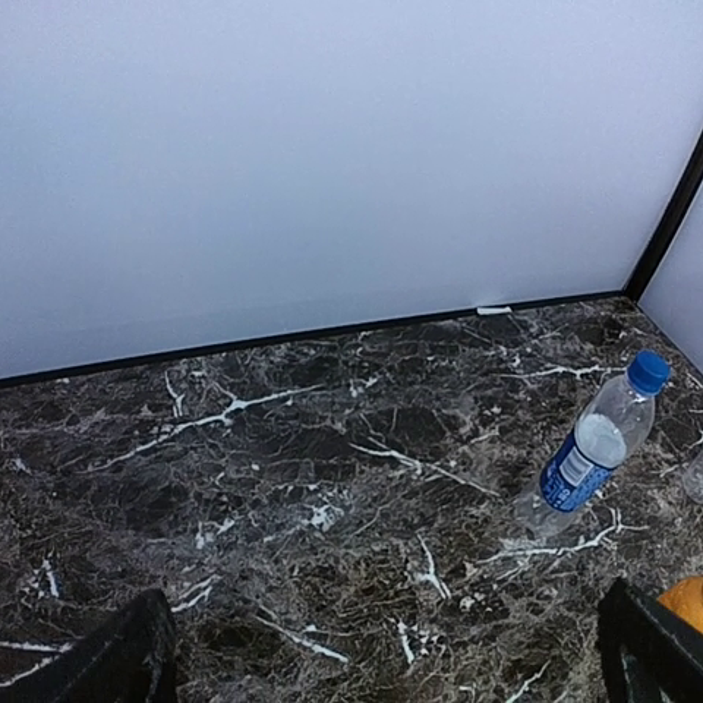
Input: Would a rightward motion of the gripper carry it away from the blue-capped bottle seen at (612, 425)?
Output: No
Input: State which side of the image the white barcode seen at (576, 467) should be moved toward to align with the gripper.
Output: Left
Input: In which horizontal direction must the blue cap seen at (648, 372) be translated to be centred in the frame?
Output: Left
